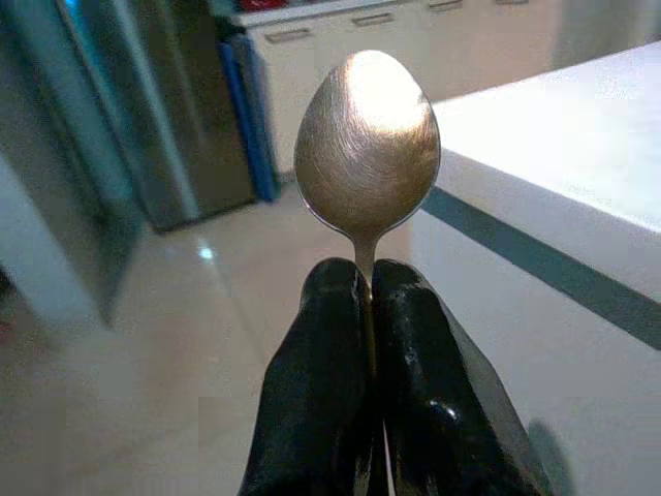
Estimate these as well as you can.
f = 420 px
- How far would I have to move to get from pixel (316, 100) to pixel (374, 130) in a straight line, in m? Digits only.
= 0.021
- How far would I have to move to get from pixel (282, 348) to pixel (575, 464) in a straight line, in m? Digits only.
= 0.286
- How far would I have to move to get from pixel (331, 104) to pixel (348, 120) in a straight line, in m? Digits only.
= 0.008
- Is it more than 0.1 m from the camera to pixel (575, 464)? Return a boolean.
= True
- Which is farther from the spot the photo was taken from, pixel (282, 348) or pixel (338, 84)?
= pixel (338, 84)
- Need depth of pixel (374, 130) from the camera. I need it in m. Digits only.
= 0.118
